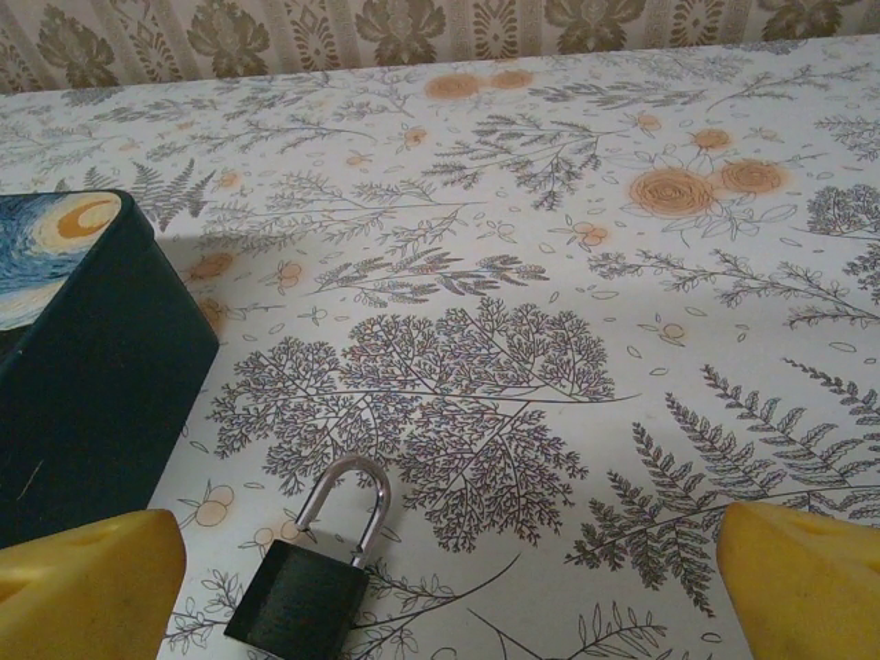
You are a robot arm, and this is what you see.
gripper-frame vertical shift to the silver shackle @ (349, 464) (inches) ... down 1.3
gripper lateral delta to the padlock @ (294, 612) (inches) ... left 1.7
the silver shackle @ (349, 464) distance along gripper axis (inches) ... 2.4
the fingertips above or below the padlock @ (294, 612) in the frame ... above
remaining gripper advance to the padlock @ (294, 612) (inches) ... 1.3
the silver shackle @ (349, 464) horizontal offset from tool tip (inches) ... left 1.2
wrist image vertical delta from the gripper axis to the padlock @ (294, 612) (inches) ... down 2.5
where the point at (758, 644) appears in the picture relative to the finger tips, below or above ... below
